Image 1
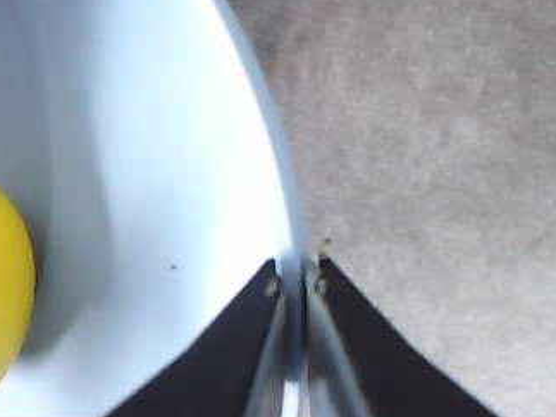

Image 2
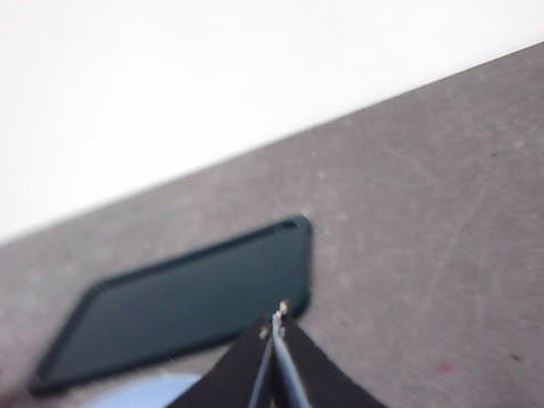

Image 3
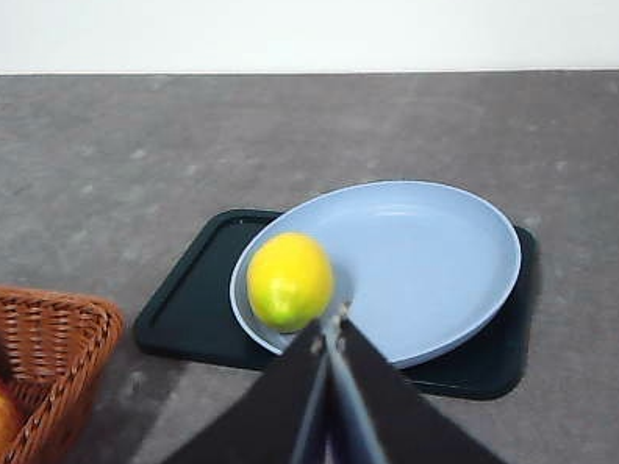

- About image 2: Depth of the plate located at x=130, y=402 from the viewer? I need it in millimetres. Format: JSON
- {"value_mm": 344}
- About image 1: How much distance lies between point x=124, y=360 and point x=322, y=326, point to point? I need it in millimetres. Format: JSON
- {"value_mm": 84}
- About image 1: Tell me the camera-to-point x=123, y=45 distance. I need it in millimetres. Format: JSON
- {"value_mm": 160}
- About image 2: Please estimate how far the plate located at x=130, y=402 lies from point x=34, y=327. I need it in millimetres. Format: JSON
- {"value_mm": 257}
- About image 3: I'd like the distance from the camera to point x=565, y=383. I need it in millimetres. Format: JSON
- {"value_mm": 412}
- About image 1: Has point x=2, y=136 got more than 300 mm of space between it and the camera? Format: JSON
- {"value": false}
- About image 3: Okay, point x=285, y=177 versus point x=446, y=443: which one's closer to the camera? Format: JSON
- {"value": "point x=446, y=443"}
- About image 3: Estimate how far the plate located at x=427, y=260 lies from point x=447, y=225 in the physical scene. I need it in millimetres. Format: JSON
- {"value_mm": 36}
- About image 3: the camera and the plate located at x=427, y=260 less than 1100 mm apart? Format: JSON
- {"value": true}
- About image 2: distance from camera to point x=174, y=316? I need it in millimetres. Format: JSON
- {"value_mm": 443}
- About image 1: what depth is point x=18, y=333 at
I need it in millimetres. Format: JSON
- {"value_mm": 194}
